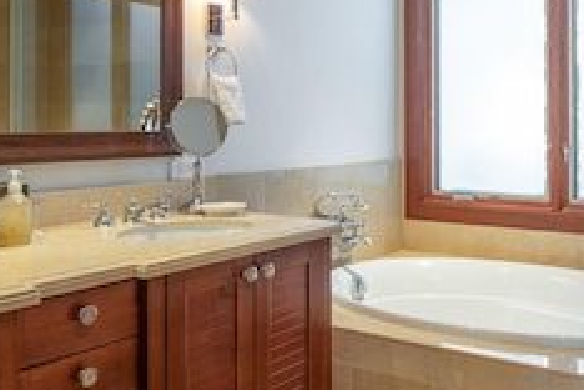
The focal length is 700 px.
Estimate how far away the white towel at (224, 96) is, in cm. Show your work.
Edges: (221, 74), (229, 126)
Real size ~ 18.0 cm
Size in the image = sqrt((229 - 221)**2 + (126 - 74)**2) = 53 px
Depth = focal length * real size / size in the image = 700 * 18.0 / 53 = 237.7 cm
